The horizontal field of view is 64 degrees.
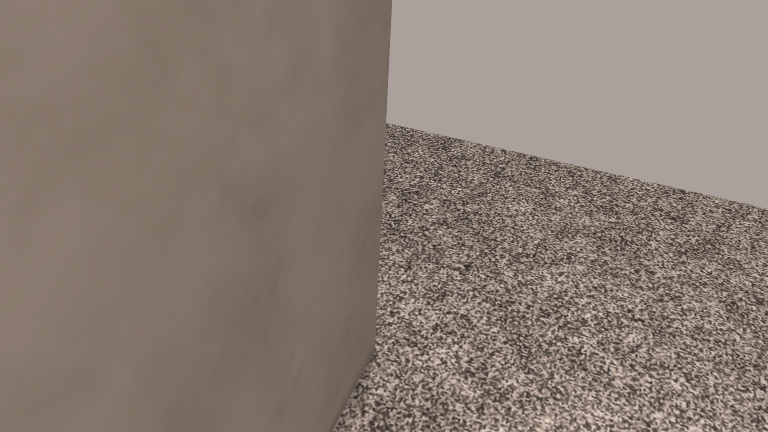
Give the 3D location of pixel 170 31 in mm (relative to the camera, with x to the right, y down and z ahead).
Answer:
(-163, -141, 468)

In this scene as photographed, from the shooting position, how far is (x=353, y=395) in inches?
50.89

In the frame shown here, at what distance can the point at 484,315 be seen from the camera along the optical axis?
58.75 inches

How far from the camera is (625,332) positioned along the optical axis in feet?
4.814

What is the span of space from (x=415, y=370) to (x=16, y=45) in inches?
44.44

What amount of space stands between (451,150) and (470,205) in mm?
317

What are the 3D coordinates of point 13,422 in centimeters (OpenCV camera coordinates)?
(-25.2, 14.1, 41.8)

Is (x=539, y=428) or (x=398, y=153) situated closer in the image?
(x=539, y=428)

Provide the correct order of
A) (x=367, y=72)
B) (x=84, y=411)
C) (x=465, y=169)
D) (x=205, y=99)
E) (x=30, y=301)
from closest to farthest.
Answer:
(x=30, y=301)
(x=84, y=411)
(x=205, y=99)
(x=367, y=72)
(x=465, y=169)

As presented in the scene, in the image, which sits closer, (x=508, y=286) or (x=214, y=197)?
(x=214, y=197)

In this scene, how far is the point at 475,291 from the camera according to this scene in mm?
1557

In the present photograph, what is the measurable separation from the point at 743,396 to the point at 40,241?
1421 mm

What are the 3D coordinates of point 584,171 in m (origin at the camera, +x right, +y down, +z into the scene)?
(0.663, -0.147, 2.031)

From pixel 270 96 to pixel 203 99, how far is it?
11.9cm

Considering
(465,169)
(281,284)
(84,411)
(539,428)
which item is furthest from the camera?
(465,169)

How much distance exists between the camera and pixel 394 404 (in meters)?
1.279

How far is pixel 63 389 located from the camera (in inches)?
17.98

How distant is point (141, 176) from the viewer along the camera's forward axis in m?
0.479

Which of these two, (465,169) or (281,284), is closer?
(281,284)

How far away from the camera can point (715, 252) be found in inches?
67.81

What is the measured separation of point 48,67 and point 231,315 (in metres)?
0.371

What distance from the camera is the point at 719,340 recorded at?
4.788 ft

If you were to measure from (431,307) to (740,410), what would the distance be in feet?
2.289
